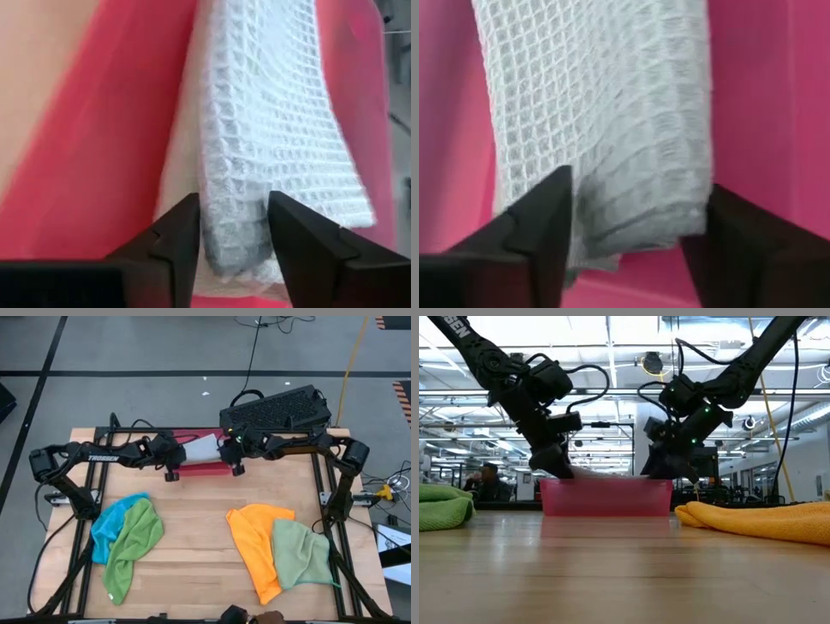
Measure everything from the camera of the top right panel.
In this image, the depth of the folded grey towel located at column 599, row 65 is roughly 114 millimeters.
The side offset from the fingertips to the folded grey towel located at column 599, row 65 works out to 7 millimeters to the left.
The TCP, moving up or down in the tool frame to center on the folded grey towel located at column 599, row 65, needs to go 34 millimeters up.
